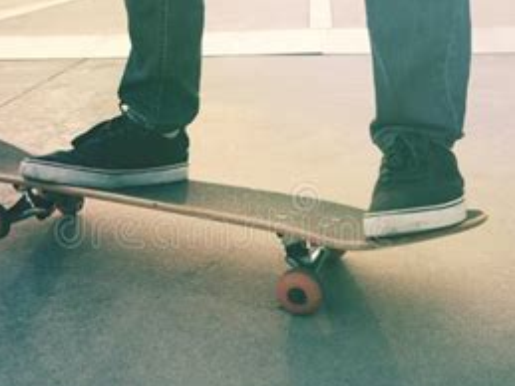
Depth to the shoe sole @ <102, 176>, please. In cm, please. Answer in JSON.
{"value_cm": 120.6}
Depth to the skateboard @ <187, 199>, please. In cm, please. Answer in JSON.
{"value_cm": 114.6}
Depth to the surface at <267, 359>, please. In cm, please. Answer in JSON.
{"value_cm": 95.9}
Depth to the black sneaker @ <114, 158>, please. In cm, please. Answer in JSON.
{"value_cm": 120.6}
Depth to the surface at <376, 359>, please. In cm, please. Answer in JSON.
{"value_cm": 95.1}
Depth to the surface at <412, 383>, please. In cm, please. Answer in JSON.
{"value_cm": 91.0}
